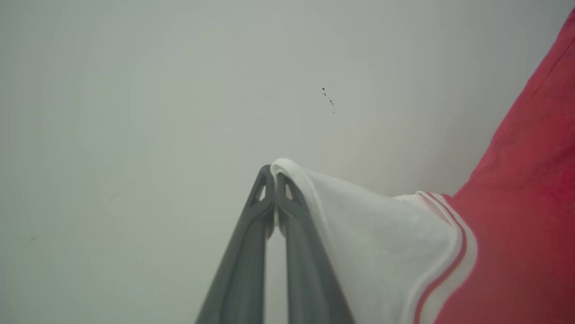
Estimate, in the real 3D scene, the distance from the spot at (254, 39) to the spot at (214, 51). Answer in inches. Round it. 3
In this picture, how far from the camera is the spot at (191, 16), in inches? Round it. 14
depth from camera for the spot at (194, 139)
Answer in inches. Round it. 15
